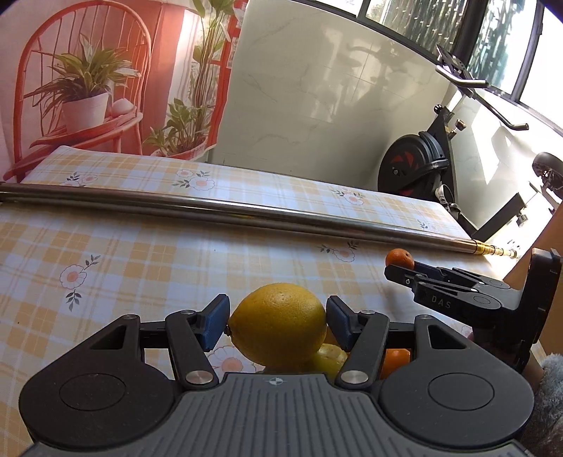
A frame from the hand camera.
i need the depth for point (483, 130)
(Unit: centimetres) 97.2 cm.
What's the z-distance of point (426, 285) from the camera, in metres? 0.220 m.
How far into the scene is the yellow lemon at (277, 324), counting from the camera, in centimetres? 12.6 cm.
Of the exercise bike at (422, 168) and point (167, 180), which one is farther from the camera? The exercise bike at (422, 168).
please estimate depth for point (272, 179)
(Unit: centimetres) 45.0 cm.
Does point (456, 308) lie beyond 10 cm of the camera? Yes.
